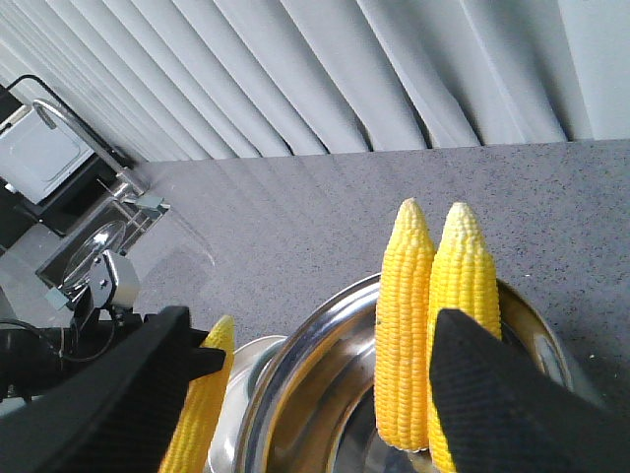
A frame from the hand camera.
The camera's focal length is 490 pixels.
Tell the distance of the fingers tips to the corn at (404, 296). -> Approx. 231 millimeters.
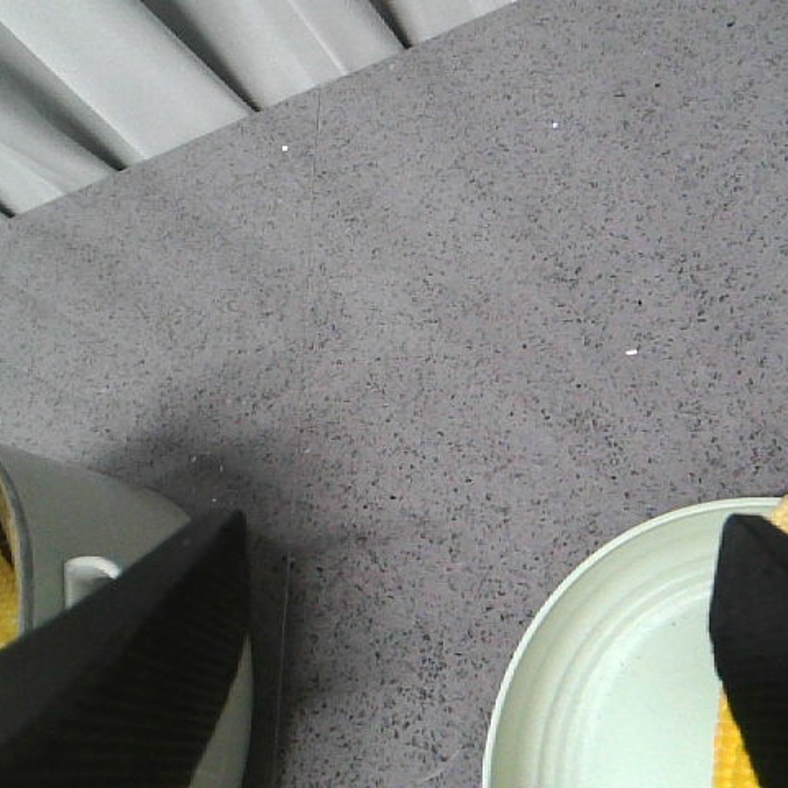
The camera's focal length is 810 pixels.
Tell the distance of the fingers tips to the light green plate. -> Approx. 210 millimeters.
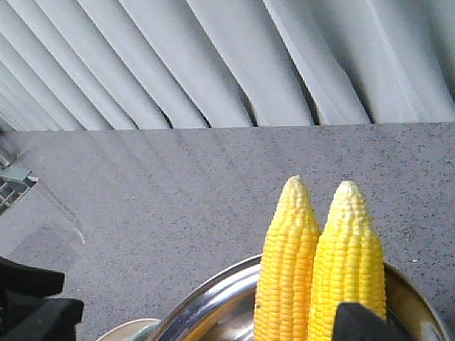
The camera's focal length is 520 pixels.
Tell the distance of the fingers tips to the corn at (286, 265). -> Approx. 228 millimeters.
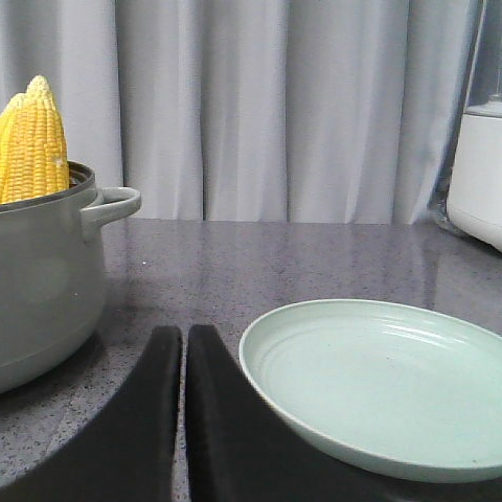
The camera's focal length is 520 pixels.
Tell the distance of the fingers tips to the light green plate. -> Approx. 282 millimeters.
